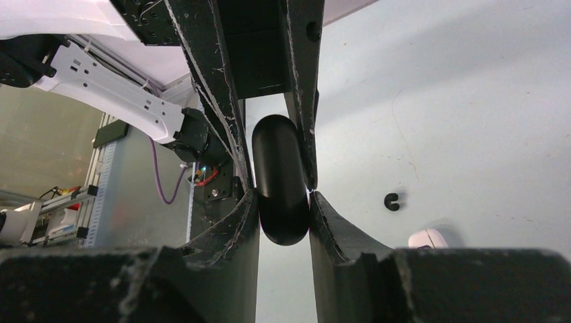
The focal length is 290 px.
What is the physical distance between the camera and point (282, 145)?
13.7 centimetres

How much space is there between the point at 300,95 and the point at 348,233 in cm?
8.3

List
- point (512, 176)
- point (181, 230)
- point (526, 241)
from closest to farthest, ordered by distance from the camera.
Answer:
point (526, 241), point (512, 176), point (181, 230)

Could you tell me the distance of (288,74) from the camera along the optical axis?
0.515 ft

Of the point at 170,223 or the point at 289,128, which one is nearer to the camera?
the point at 289,128

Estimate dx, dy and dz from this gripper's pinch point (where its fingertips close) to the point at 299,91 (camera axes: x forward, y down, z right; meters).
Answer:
(-0.001, -0.053, 0.007)

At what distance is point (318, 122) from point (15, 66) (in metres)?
0.441

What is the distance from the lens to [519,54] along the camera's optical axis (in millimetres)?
427

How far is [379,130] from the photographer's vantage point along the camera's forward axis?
1.603 ft

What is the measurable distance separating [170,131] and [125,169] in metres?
0.413

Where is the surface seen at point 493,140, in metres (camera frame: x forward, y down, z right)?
(0.401, -0.031, 0.288)

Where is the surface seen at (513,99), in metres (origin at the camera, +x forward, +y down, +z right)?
(0.408, -0.089, 0.321)

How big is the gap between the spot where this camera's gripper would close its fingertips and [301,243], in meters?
0.353

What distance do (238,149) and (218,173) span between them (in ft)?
1.579

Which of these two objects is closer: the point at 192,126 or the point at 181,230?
the point at 192,126

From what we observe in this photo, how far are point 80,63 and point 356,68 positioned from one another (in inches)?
17.88

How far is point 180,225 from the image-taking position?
62.8 centimetres

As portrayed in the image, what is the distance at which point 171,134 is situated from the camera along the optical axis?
0.501 meters

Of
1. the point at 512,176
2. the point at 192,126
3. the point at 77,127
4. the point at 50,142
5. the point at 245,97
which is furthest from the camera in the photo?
the point at 77,127

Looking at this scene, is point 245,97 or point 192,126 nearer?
point 245,97

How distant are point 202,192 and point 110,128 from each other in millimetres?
516

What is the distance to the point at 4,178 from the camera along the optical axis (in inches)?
60.20

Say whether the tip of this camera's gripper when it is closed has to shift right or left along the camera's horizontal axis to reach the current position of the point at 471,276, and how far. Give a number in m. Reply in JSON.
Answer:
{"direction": "right", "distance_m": 0.021}

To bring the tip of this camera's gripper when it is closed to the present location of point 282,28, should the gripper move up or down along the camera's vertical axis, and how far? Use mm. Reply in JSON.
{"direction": "up", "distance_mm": 89}

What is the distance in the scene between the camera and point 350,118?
0.525 meters

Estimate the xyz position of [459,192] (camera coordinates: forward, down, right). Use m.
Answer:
(0.398, 0.041, 0.238)

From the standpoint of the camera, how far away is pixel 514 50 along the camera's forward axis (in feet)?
1.419
